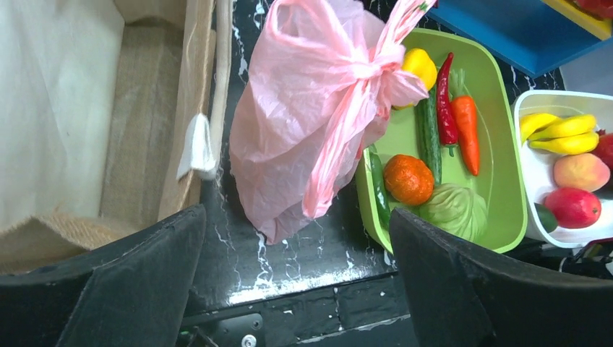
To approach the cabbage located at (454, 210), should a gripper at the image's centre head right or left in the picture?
right
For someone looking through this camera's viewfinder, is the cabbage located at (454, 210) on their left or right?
right
